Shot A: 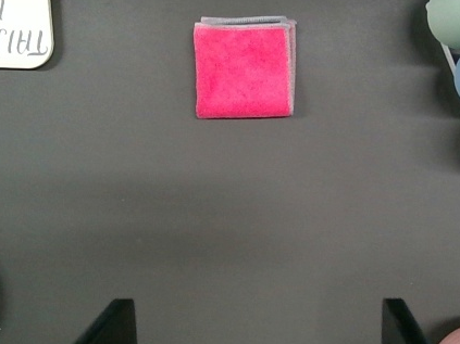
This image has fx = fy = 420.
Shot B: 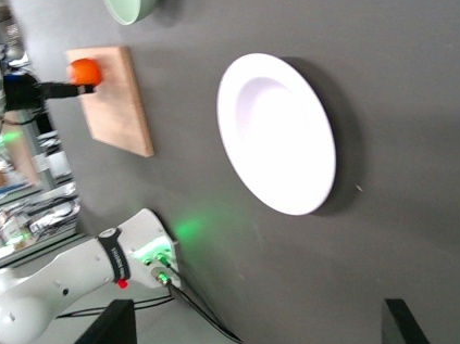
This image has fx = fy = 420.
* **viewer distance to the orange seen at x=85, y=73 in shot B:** 91.8 cm.
